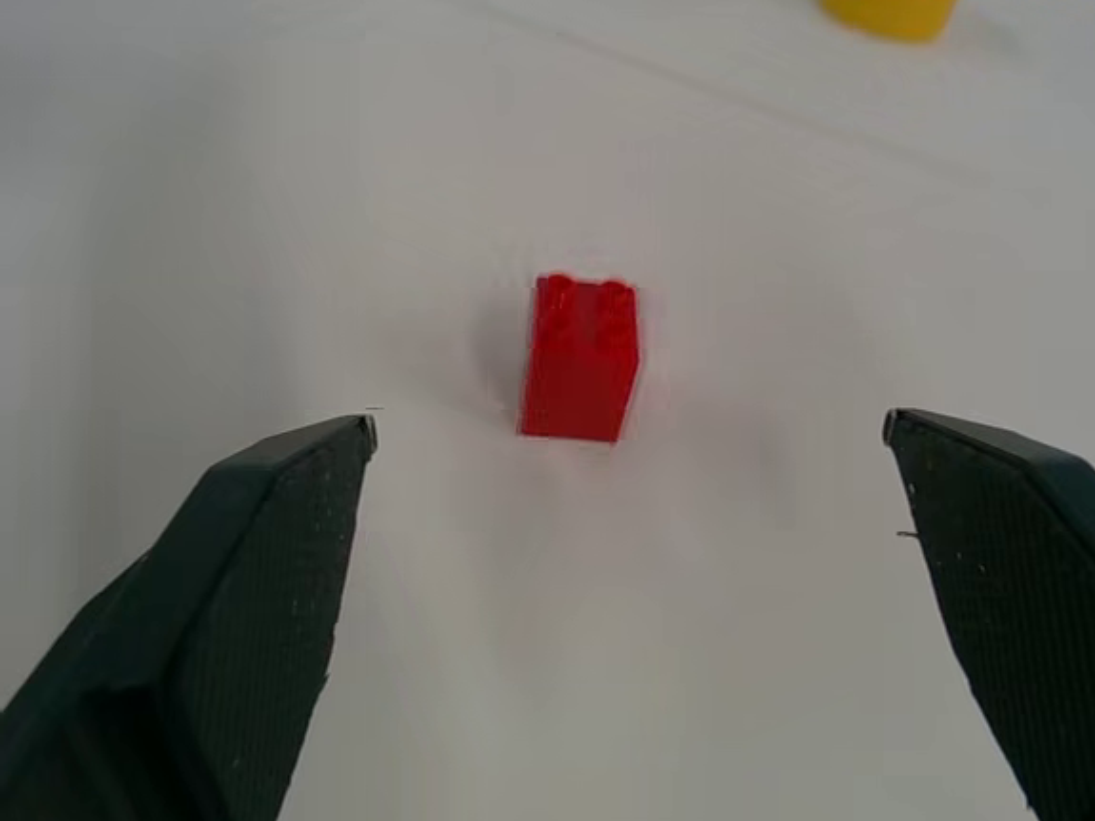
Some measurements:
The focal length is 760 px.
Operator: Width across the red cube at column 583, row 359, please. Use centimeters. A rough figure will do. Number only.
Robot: 3
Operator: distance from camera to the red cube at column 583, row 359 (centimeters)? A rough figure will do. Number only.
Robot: 20
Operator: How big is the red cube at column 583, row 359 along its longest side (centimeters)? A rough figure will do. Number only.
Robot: 5
